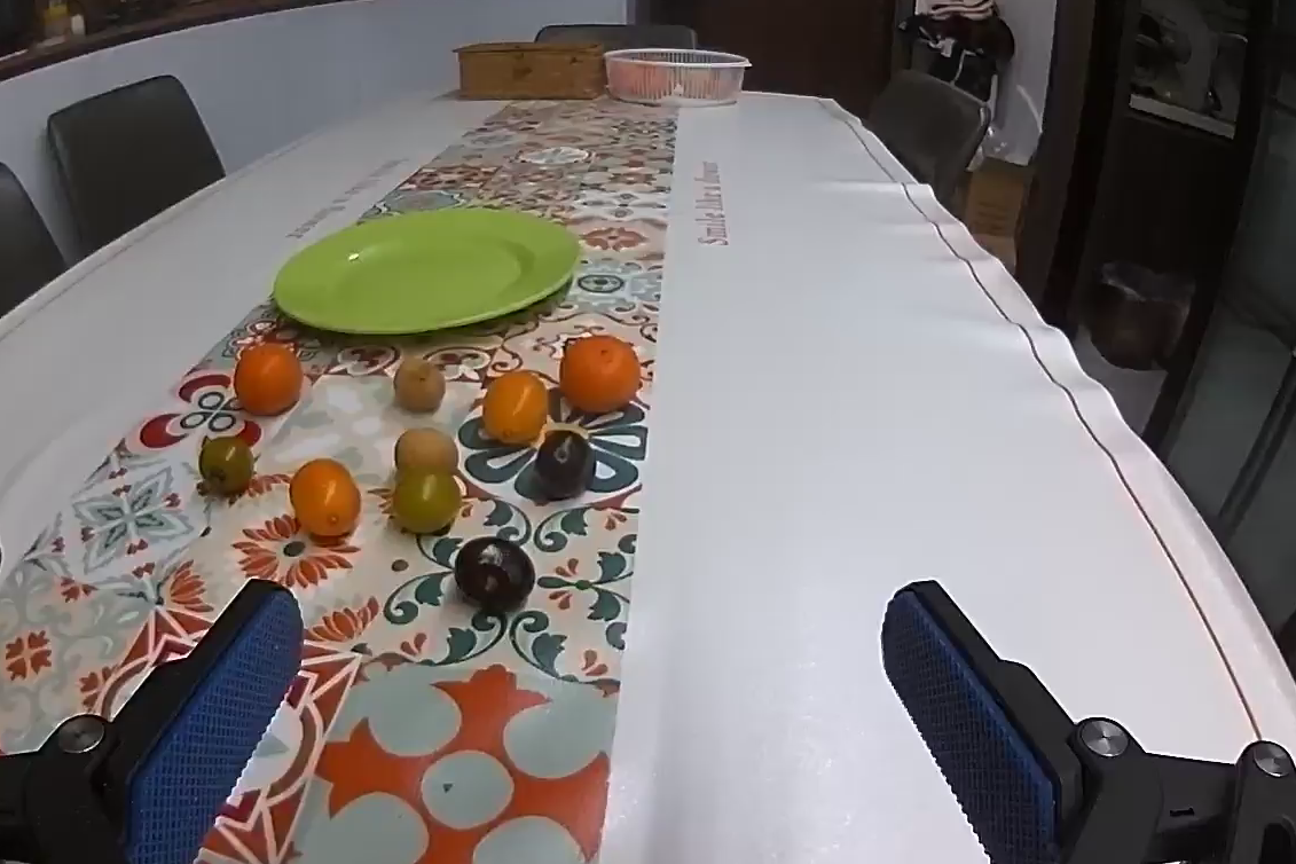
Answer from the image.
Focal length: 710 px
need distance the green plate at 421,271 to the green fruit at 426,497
The green plate at 421,271 and the green fruit at 426,497 are 27.2 centimetres apart.
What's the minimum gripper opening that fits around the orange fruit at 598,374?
The width across the orange fruit at 598,374 works out to 4.0 centimetres.
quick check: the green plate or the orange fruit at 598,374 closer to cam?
Of the two, the green plate and the orange fruit at 598,374, the one nearest the camera is the orange fruit.
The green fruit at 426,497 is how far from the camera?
The camera is separated from the green fruit at 426,497 by 28.0 centimetres.
